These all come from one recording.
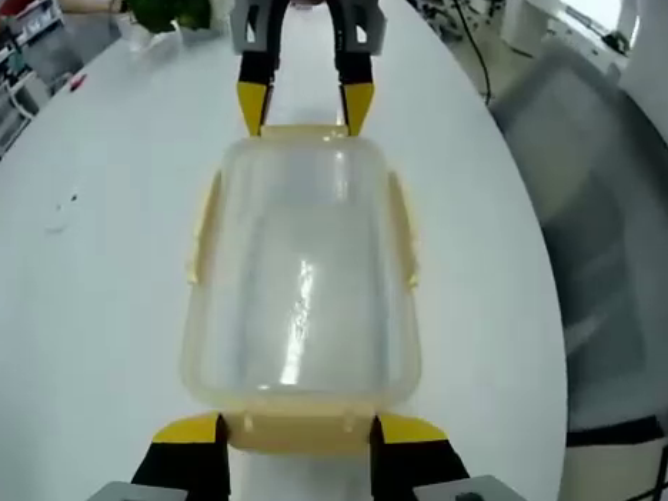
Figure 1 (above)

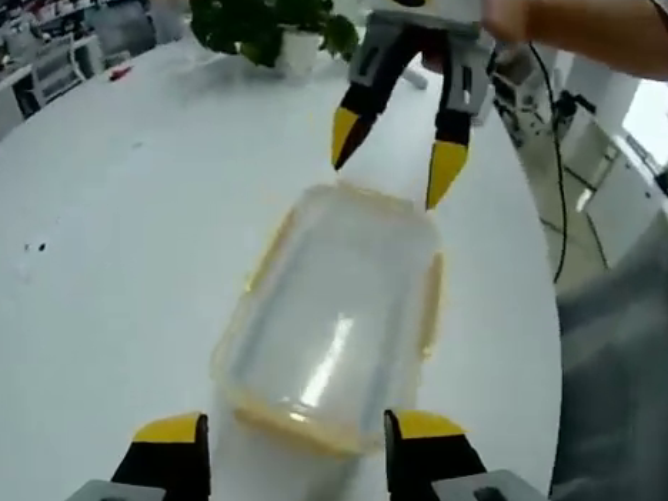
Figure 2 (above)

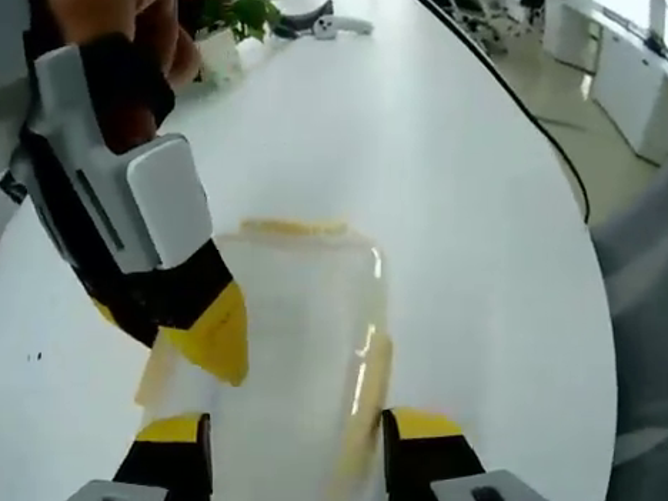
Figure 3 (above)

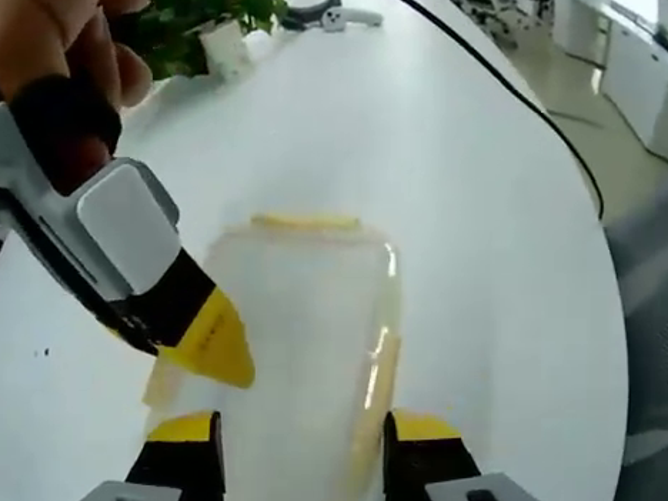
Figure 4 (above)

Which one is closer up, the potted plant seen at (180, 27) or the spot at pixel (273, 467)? The spot at pixel (273, 467).
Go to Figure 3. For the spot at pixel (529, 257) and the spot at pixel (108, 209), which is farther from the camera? The spot at pixel (529, 257).
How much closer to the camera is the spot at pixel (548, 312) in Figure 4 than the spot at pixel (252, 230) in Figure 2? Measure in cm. 10.8 cm.
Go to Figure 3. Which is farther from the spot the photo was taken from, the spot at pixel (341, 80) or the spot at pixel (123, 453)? The spot at pixel (341, 80).
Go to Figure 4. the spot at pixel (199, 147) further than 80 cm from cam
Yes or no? No.
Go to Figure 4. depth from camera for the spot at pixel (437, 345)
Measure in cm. 18.2 cm.
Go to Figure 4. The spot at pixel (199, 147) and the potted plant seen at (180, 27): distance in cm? 25.8 cm.
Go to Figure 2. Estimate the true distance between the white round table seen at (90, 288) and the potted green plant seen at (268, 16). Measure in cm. 54.3 cm.
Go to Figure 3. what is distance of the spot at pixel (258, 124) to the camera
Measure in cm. 37.3 cm.
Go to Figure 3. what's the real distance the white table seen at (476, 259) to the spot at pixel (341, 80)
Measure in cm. 34.1 cm.
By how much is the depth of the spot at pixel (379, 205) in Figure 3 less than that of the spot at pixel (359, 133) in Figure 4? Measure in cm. 4.9 cm.
